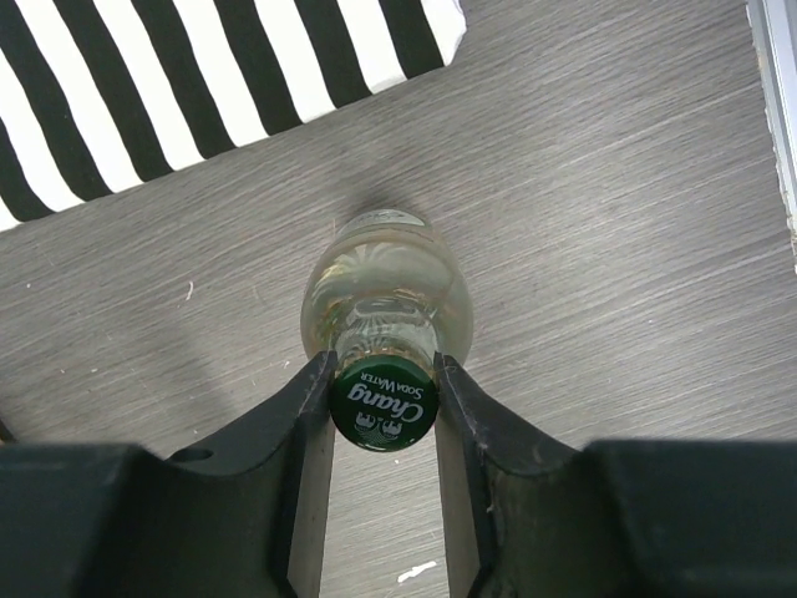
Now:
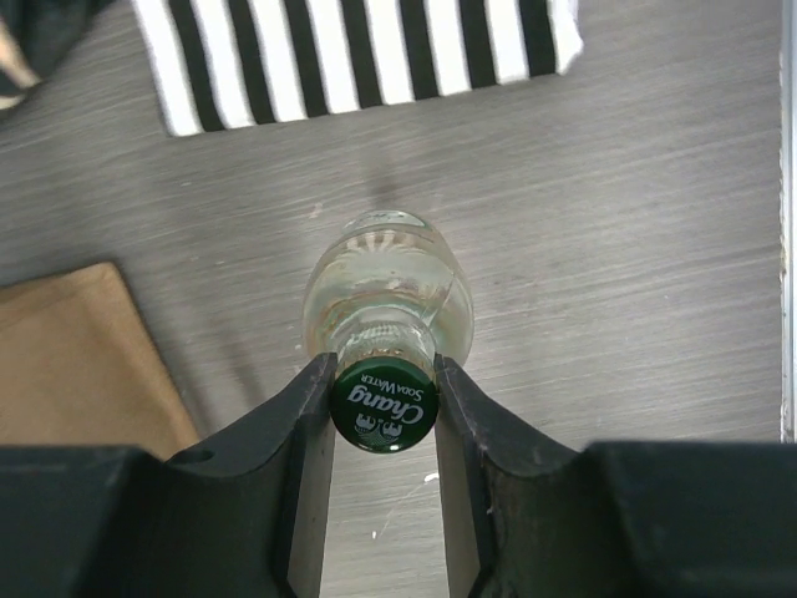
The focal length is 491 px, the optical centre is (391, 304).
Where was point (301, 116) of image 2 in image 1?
[141, 181]
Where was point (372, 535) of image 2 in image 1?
out of view
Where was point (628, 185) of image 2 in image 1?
[573, 190]
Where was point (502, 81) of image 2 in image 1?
[376, 89]
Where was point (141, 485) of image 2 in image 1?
on the gripper
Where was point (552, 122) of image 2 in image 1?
[457, 129]
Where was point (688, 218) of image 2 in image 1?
[660, 219]
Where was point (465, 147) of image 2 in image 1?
[354, 181]
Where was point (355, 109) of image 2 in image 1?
[203, 160]
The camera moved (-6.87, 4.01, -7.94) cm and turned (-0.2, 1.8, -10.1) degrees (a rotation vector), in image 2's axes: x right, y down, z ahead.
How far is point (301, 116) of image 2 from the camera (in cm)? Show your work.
Match in image 1: (141, 181)
Lens distortion: small
Without the rotation = (141, 181) rotated by (0.2, -1.8, 10.1) degrees = (147, 133)
Shift in x = 147 - 301 = -154 px
Pixels from centre = 147 - 391 = -244 px
Depth = (focal length × move right - pixels from centre × move ahead) / shift = (491 × (-6.87) - (-244) × (-7.94)) / (-154) = (-3373.17 - 1937.36) / (-154) = -5310.53 / (-154) = 34.5 cm
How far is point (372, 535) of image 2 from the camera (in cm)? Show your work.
Match in image 1: out of view, so can't triangulate
Depth ≈ 45.2 cm
